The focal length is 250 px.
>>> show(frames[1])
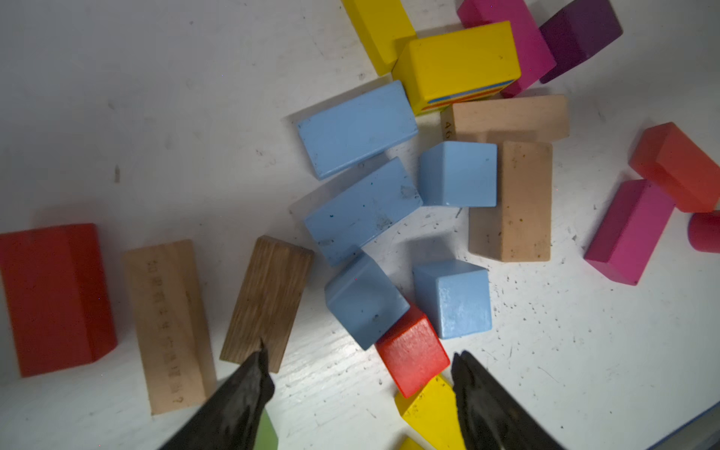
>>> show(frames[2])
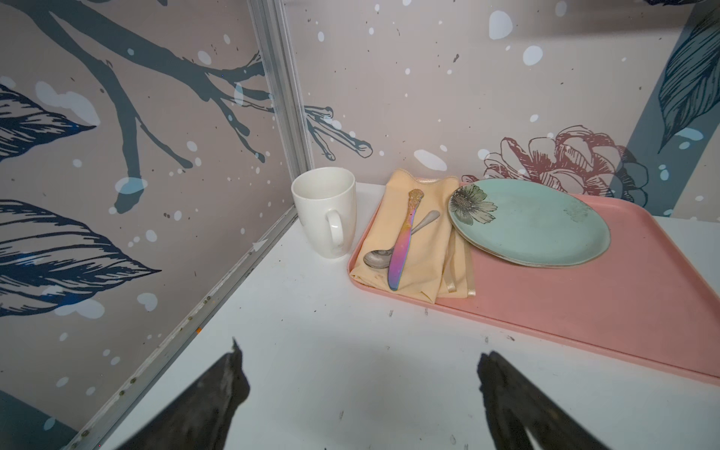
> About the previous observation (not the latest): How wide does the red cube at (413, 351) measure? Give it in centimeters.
I'd say 2.9 centimeters.
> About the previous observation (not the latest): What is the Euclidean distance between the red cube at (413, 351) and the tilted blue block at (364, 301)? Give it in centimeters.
The distance is about 3.5 centimeters.
